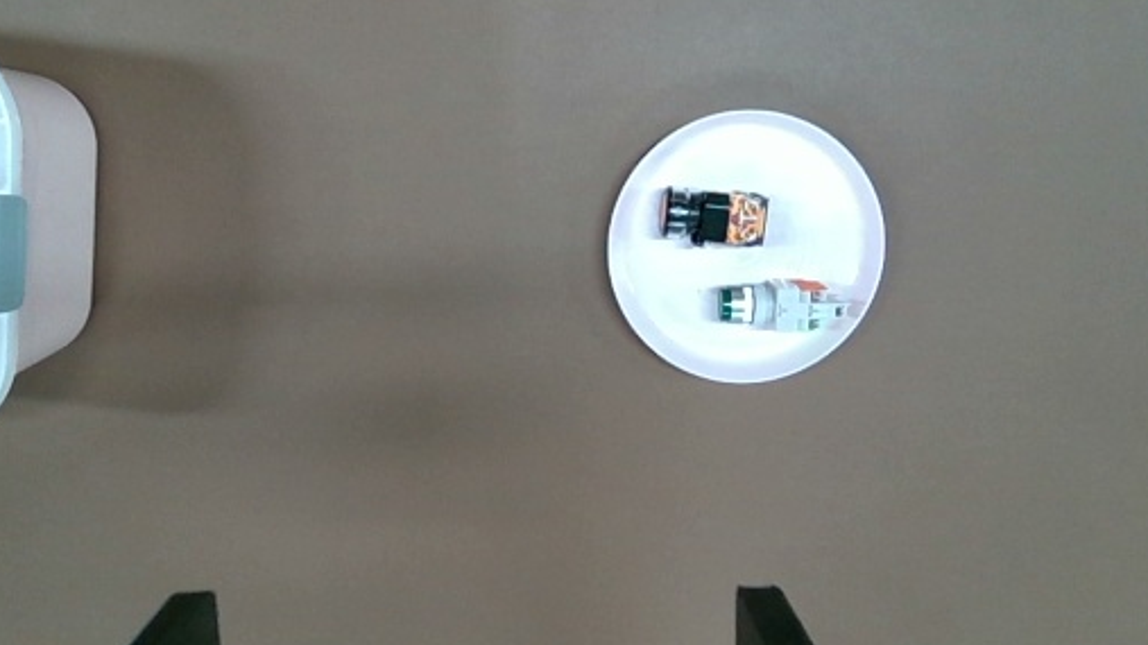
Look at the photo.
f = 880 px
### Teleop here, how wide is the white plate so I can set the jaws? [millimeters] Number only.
186

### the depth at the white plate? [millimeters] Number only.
595

